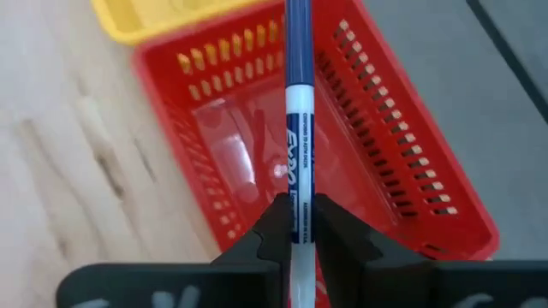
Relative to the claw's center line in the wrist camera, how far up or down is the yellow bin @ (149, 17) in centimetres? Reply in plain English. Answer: 7.7 cm up relative to the gripper axis.
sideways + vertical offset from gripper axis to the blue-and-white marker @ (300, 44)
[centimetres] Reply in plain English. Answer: The offset is 0.1 cm left and 5.8 cm up.
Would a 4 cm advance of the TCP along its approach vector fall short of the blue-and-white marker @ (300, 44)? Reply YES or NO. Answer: NO.
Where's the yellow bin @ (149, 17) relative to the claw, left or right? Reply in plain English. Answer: The yellow bin @ (149, 17)? left.
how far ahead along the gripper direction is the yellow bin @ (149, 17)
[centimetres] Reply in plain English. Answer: I'd say 10.6 cm.
